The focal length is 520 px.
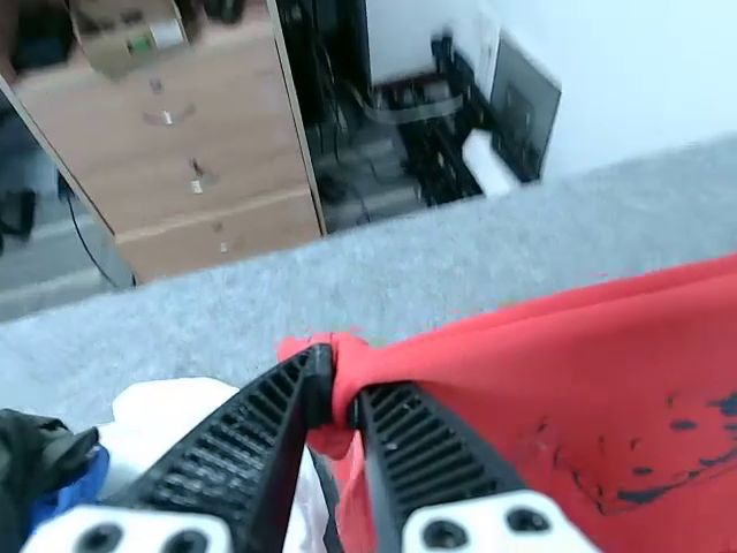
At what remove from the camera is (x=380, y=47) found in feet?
5.096

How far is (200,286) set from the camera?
567 millimetres

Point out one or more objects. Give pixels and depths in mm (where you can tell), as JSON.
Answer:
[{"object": "red shirt", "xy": [552, 380]}, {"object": "wooden cabinet", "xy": [173, 127], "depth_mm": 1182}]

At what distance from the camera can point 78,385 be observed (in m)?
0.517

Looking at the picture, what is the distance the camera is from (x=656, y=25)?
2.541 feet

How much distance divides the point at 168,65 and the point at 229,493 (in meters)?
1.175

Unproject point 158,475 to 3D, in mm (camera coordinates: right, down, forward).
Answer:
(-32, 33, 85)

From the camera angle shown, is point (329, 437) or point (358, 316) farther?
point (358, 316)

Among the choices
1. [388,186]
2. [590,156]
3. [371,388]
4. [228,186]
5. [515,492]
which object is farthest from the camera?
[388,186]

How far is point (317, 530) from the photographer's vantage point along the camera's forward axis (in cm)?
38.4

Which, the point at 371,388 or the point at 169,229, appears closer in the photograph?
the point at 371,388

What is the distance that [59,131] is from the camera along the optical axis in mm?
1130

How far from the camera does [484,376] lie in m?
0.122

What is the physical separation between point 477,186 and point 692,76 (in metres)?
0.627

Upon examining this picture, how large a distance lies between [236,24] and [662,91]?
0.830m

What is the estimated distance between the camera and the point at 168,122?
1174 millimetres

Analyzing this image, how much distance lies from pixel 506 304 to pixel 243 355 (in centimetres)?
25.0

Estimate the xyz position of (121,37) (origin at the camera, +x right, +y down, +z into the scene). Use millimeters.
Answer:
(-465, -463, 1049)
